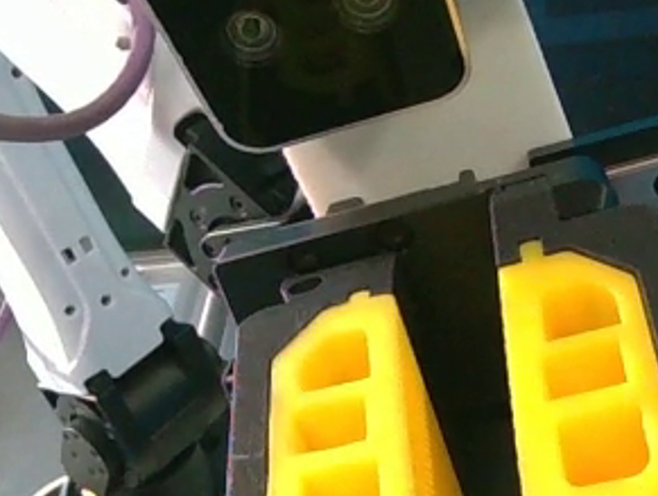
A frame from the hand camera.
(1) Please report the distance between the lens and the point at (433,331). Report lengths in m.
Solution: 0.156 m
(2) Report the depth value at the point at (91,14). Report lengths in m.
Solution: 0.299 m
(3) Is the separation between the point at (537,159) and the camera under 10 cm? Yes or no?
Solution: no
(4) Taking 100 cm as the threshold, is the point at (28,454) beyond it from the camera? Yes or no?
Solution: no
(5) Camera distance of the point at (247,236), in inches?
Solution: 6.4 in
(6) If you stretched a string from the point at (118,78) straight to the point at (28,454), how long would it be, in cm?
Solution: 44.4 cm
